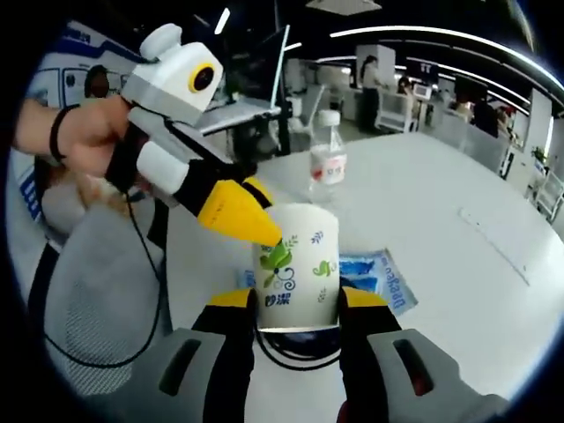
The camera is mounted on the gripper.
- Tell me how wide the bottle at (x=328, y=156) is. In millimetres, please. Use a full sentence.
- To fit around the bottle at (x=328, y=156), the fingers should spread 58mm.
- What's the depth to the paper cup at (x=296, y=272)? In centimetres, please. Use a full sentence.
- The paper cup at (x=296, y=272) appears at a camera distance of 10.0cm.
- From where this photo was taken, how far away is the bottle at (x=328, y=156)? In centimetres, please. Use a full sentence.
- Seen from the camera, the bottle at (x=328, y=156) lies at a depth of 27.3cm.
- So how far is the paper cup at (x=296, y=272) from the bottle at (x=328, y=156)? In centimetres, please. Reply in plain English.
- Straight-line distance, the paper cup at (x=296, y=272) to the bottle at (x=328, y=156): 21.4cm.
